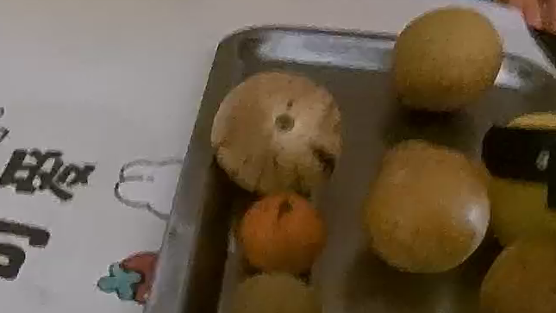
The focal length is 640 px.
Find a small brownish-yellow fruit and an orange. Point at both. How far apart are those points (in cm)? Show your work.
Small brownish-yellow fruit: pixel (427, 197), depth ≈ 21.4 cm
Orange: pixel (284, 228), depth ≈ 21.2 cm
Offset across the image ≈ 5.0 cm
Depth offset = 21.4 - 21.2 = 0.2 cm
Straight-line distance = sqrt(offset across the image^2 + depth offset^2) = sqrt(5.0^2 + 0.2^2) = 5.0 cm
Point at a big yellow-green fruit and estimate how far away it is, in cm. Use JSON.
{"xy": [519, 209], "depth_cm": 21.5}
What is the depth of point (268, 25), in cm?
41.5
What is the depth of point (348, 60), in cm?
37.1
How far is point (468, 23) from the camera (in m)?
0.311
